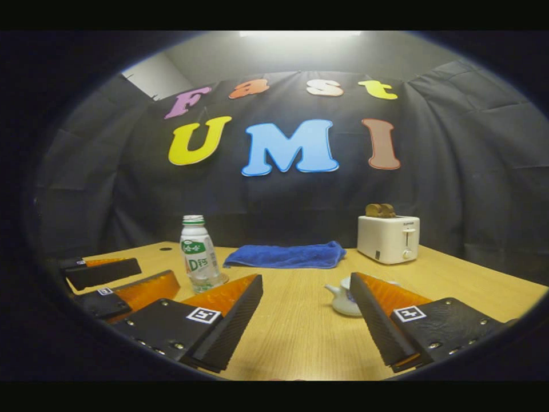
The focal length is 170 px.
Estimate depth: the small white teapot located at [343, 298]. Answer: Estimated at 20.2 cm.
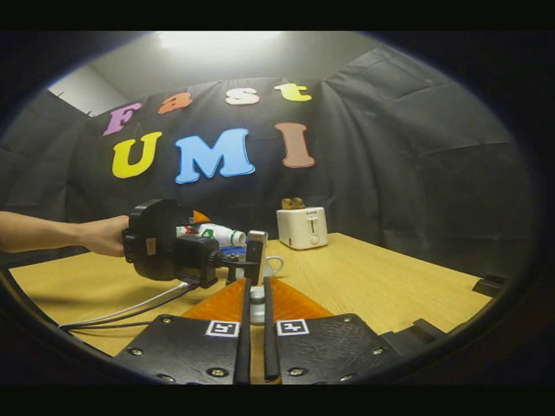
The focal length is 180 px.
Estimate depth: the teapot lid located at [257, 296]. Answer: Estimated at 10.9 cm.
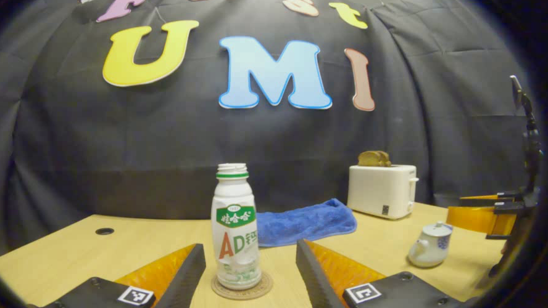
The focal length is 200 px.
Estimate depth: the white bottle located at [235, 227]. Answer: Estimated at 22.4 cm.
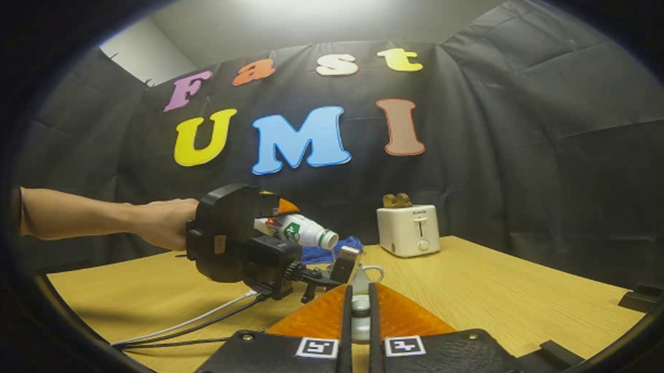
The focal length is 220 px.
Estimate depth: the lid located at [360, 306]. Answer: Estimated at 10.6 cm.
